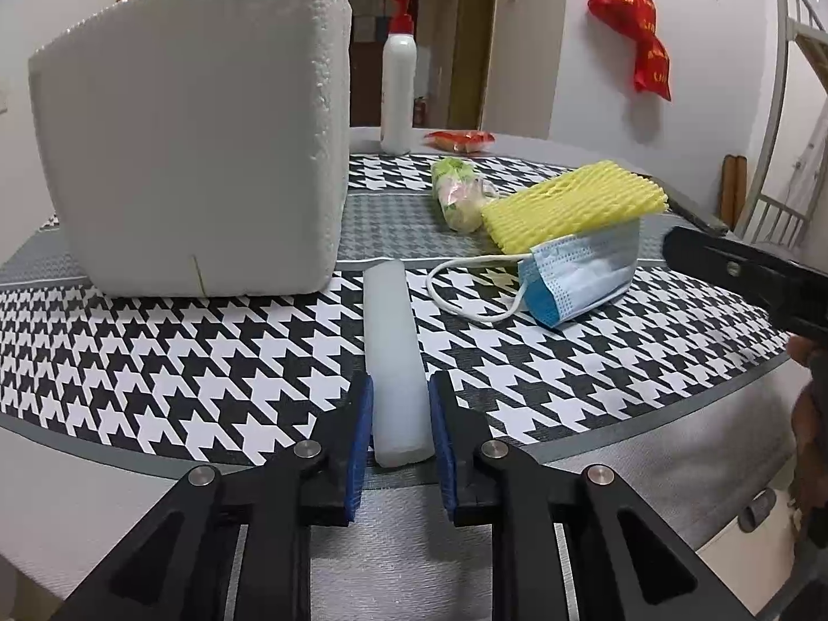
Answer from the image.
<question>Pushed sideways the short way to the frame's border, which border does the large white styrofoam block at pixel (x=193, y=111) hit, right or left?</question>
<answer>left</answer>
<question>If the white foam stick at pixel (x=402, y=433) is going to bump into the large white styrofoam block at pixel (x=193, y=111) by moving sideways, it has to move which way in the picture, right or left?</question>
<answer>left</answer>
